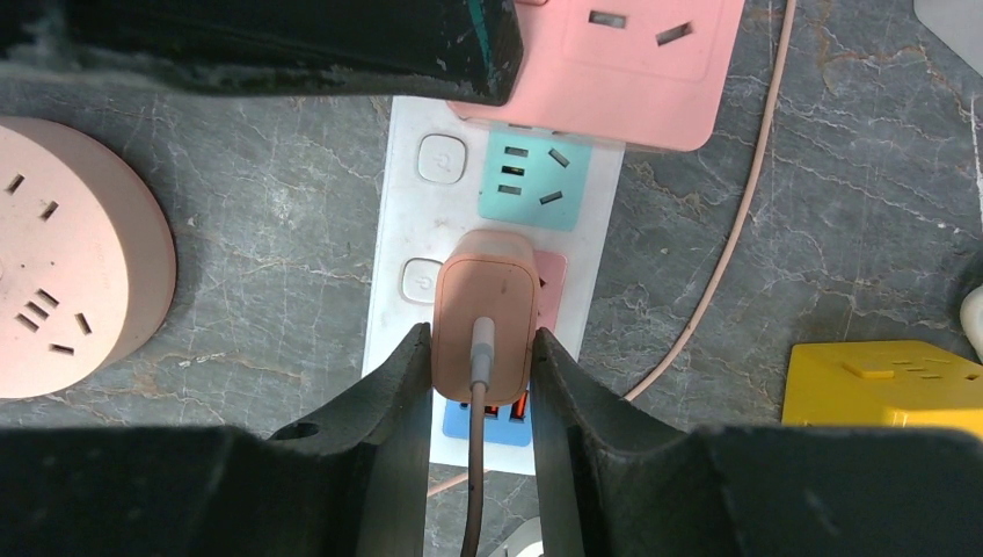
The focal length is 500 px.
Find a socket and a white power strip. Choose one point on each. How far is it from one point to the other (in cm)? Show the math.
Socket: pixel (87, 246), depth ~ 17.0 cm
White power strip: pixel (438, 145), depth ~ 16.2 cm
Gap across the image ~ 12.6 cm
Depth gap = 17.0 - 16.2 = 0.8 cm
Distance = sqrt(gap across the image**2 + depth gap**2) = sqrt(12.6**2 + 0.8**2) = 12.6 cm
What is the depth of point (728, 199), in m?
0.200
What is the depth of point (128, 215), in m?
0.177
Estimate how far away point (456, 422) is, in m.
0.187
